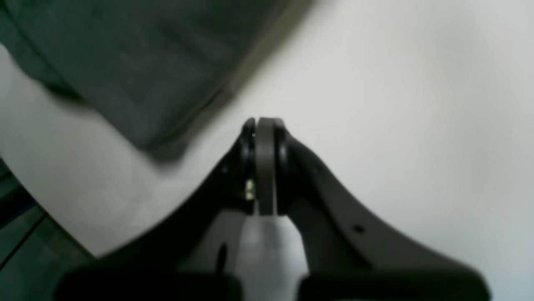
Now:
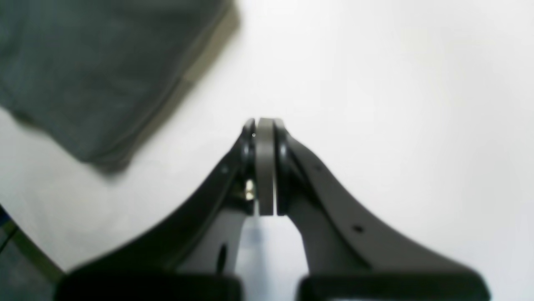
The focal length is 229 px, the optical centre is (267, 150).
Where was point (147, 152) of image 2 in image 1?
[197, 139]
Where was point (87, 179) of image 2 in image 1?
[128, 167]
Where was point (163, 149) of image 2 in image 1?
[216, 136]
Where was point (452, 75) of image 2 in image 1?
out of view
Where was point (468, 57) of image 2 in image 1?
out of view
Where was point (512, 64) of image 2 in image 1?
out of view
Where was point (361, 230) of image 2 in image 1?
on the gripper
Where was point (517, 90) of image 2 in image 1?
out of view
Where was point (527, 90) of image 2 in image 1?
out of view
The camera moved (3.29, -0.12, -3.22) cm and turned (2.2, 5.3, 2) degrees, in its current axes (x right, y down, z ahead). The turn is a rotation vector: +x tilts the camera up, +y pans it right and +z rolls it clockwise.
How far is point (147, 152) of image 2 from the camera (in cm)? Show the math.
Same point in image 1: (197, 139)
Lens distortion: small
With the camera's turn undone = (197, 139) rotated by (-2.2, -5.3, -2) degrees = (173, 150)
Shift in x = 173 − 147 = 26 px
Pixels from centre = 173 − 267 = -94 px
Depth = (focal length × move right − pixels from centre × move ahead) / shift = (229 × 3.29 − (-94) × (-3.22)) / 26 = (753.41 − 302.68) / 26 = 450.73 / 26 = 17.3 cm
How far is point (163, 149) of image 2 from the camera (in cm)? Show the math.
Same point in image 1: (216, 136)
Lens distortion: small
With the camera's turn undone = (216, 136) rotated by (-2.2, -5.3, -2) degrees = (193, 147)
Shift in x = 193 − 163 = 30 px
Pixels from centre = 193 − 267 = -74 px
Depth = (focal length × move right − pixels from centre × move ahead) / shift = (229 × 3.29 − (-74) × (-3.22)) / 30 = (753.41 − 238.28) / 30 = 515.13 / 30 = 17.2 cm
